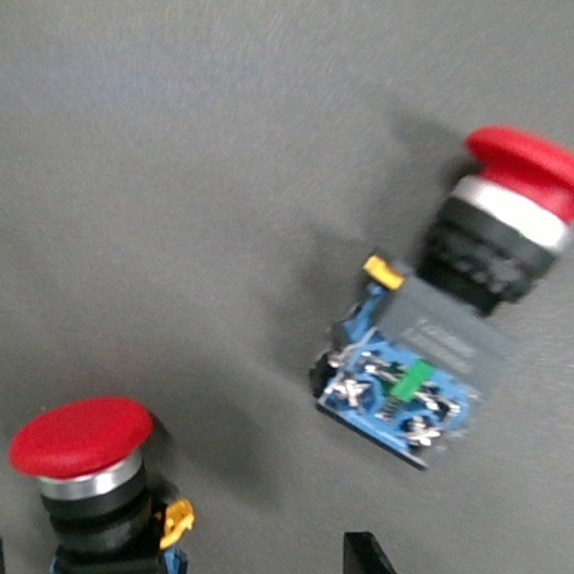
the red-capped button @ x=79, y=437 lateral displacement from the jaws:
2.3 centimeters left
Cam-frame gripper up/down to face the red-capped button @ x=79, y=437:
Up
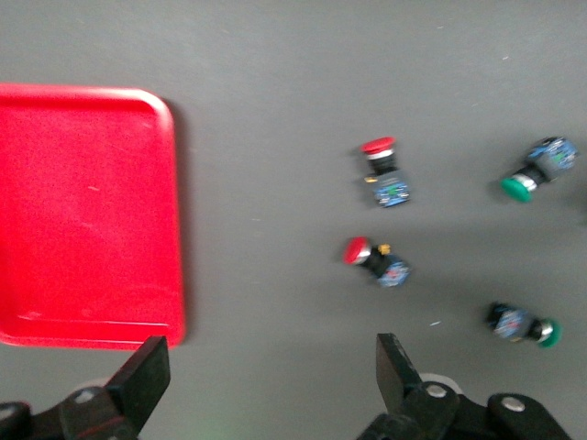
the red tray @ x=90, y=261 lateral displacement from the jaws:
26.5 centimeters left
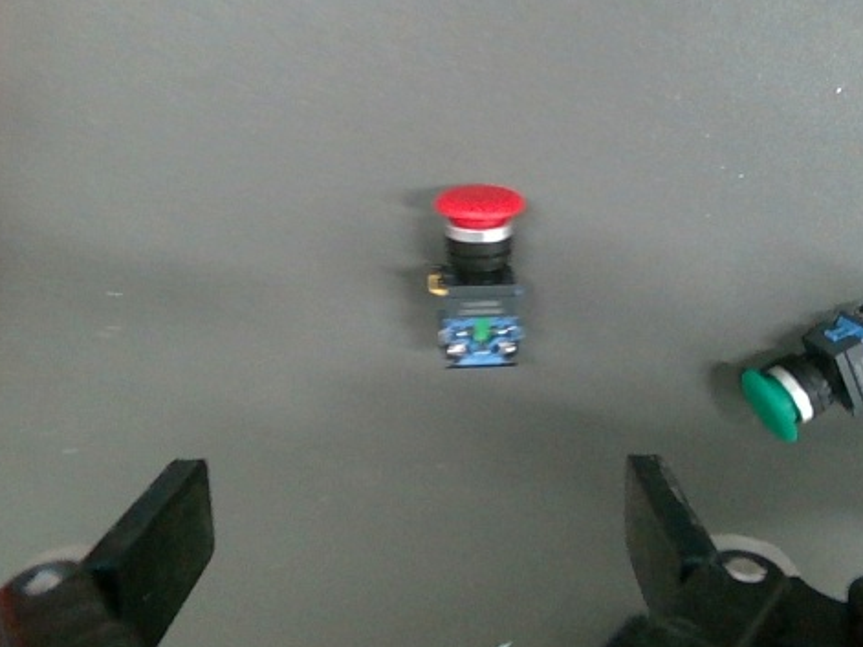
the red-capped button @ x=473, y=208 lateral displacement from the jaws:
1.3 centimeters right
